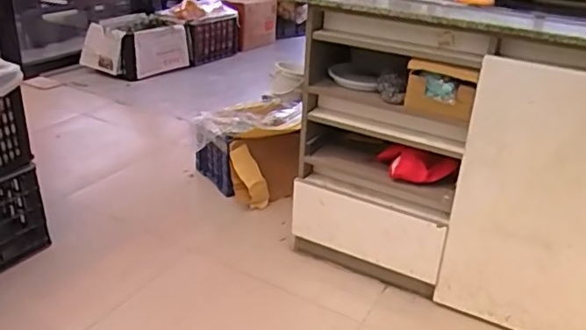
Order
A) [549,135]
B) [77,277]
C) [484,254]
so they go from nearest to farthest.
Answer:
[549,135] < [484,254] < [77,277]

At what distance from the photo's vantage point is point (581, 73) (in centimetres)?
114.4

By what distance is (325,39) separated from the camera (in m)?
1.47

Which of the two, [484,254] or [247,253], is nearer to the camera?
[484,254]

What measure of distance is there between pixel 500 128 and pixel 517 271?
1.241ft

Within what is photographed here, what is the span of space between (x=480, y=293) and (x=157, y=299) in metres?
0.86

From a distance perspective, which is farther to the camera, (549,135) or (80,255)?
(80,255)

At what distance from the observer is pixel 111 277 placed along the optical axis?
5.168 feet

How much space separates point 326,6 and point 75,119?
154.0 centimetres

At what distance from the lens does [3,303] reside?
4.891 feet

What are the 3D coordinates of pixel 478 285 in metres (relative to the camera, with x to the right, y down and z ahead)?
(0.486, 0.316, 1.465)

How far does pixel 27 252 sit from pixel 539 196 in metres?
1.41

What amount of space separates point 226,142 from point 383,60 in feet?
2.15

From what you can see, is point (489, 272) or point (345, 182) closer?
point (489, 272)

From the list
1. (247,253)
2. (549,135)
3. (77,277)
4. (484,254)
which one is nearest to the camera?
(549,135)

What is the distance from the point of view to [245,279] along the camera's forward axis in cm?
164.3

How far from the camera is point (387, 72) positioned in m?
1.44

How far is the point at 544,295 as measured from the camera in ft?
4.55

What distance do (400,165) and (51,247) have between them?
1.07 metres

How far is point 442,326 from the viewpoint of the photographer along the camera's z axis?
4.821 feet

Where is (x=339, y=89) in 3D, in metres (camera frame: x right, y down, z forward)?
(0.128, -0.205, 1.529)

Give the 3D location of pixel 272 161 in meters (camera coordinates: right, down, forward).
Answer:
(-0.071, -0.011, 1.927)

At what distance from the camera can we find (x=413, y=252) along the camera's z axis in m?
1.52
